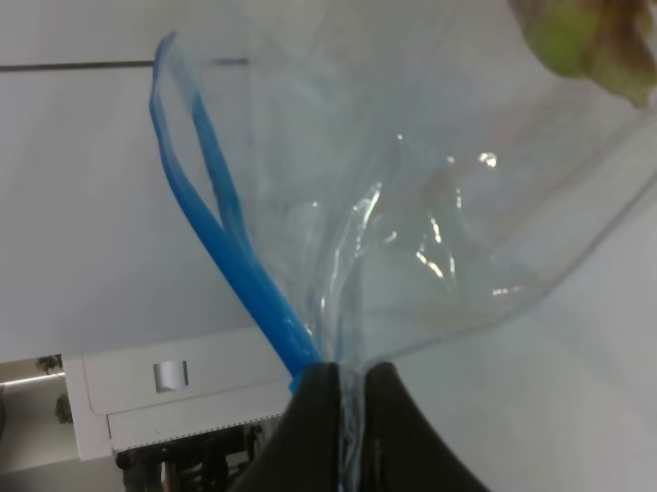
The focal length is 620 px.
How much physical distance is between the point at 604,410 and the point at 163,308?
29.50 inches

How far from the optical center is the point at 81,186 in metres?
0.761

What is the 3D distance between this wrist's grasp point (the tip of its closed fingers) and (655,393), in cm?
15.9

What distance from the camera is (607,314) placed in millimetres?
244

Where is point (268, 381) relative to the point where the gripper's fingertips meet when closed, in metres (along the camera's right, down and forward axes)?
(-0.152, 0.308, 1.471)

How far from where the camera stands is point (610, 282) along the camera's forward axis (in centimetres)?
24.0

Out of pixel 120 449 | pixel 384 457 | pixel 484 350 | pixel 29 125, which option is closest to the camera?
pixel 384 457

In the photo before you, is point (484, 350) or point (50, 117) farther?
point (50, 117)

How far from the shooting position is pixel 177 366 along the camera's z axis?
1.547 m

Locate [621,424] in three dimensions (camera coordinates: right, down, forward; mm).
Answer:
(116, 69, 246)

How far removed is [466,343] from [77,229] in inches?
23.68

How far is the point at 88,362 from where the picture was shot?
1.495 m

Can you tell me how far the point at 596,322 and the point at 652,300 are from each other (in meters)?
0.031

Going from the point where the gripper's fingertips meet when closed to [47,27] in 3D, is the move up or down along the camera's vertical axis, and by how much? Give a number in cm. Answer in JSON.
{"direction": "up", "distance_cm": 25.9}

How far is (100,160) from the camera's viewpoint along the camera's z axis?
0.748 meters

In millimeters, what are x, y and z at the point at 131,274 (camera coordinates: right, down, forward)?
(-270, 33, 863)

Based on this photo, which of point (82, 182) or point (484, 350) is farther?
point (82, 182)

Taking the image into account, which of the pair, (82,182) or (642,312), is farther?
(82,182)

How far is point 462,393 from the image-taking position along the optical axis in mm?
360

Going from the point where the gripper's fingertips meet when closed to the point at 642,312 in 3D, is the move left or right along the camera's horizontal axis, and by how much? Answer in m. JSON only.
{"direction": "right", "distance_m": 0.110}

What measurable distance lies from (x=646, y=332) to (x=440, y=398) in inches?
6.91

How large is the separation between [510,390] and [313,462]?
254 mm

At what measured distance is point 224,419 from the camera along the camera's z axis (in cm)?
159.0

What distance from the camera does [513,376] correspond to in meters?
0.310

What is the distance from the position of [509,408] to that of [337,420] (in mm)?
246

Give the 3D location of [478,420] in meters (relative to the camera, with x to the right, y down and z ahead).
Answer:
(0.086, 0.095, 0.348)

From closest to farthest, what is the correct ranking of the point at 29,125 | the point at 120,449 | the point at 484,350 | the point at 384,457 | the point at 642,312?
the point at 384,457
the point at 642,312
the point at 484,350
the point at 29,125
the point at 120,449
